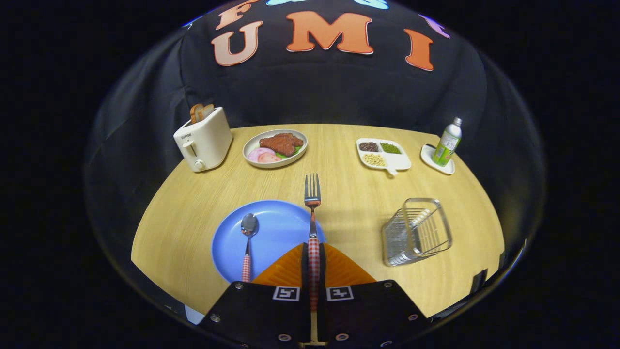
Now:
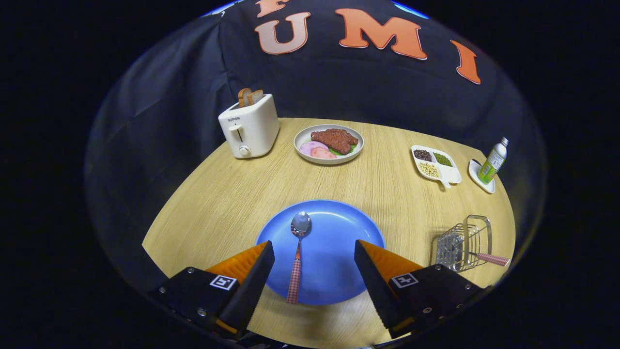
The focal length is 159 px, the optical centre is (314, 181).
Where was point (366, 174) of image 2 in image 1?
[310, 172]
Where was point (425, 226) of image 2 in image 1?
[372, 215]
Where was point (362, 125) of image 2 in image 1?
[310, 126]
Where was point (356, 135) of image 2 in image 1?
[301, 137]
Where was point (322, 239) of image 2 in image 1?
[269, 235]
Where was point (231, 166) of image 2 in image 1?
[191, 179]
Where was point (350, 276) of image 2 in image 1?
hidden
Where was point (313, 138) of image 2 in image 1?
[261, 145]
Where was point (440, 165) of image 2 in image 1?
[386, 154]
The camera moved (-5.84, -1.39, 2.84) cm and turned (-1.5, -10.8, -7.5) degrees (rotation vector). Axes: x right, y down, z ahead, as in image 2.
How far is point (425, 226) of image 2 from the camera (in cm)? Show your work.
In image 1: (372, 215)
Lens distortion: too large to triangulate
Estimated depth ~ 24.7 cm
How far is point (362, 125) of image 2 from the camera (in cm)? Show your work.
In image 1: (310, 126)
Lens distortion: too large to triangulate
Estimated depth ~ 58.8 cm
